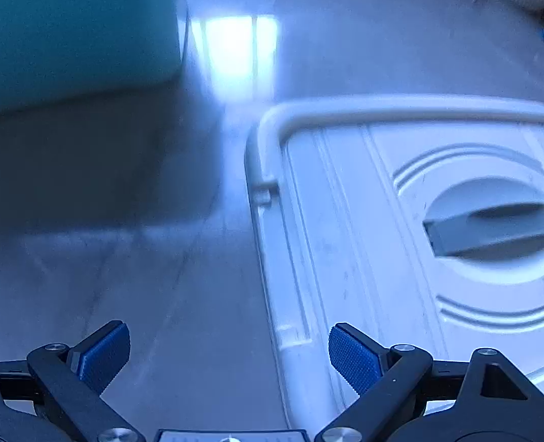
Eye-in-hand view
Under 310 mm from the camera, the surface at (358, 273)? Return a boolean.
true
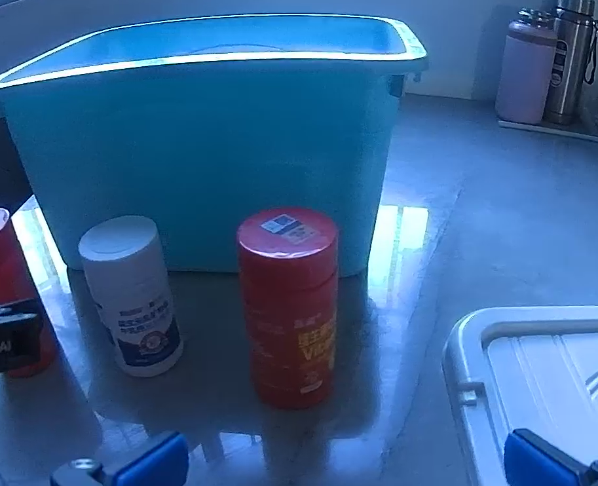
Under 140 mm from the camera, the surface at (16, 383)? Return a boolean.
false
